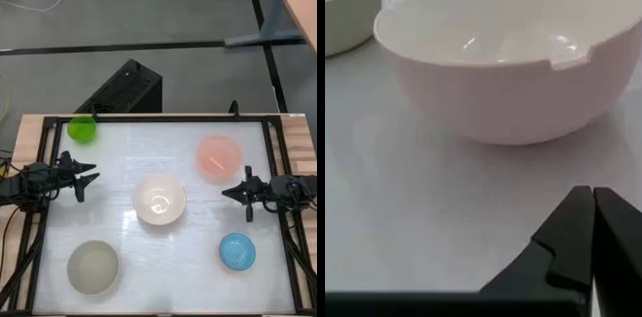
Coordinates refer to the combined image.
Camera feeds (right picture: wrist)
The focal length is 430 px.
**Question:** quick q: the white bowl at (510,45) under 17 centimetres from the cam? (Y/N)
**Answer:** N.

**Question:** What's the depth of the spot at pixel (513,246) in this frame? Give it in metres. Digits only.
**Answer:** 0.248

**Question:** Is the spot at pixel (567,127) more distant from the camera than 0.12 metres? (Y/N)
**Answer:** Y.

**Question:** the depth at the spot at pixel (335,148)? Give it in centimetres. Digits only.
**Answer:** 35.4

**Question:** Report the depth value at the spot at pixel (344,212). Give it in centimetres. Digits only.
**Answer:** 29.4

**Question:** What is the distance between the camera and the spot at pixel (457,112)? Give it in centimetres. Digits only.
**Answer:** 25.7

